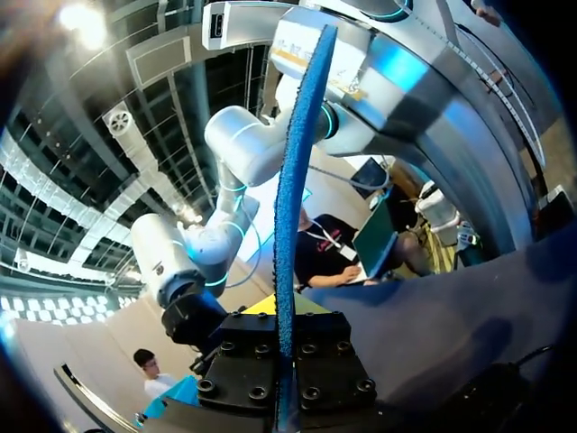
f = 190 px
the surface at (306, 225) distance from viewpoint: 55 inches.
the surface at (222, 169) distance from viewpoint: 17 inches.
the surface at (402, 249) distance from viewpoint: 36 inches.
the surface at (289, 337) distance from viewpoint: 3 inches.
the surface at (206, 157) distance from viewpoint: 203 inches.
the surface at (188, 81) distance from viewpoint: 116 inches.
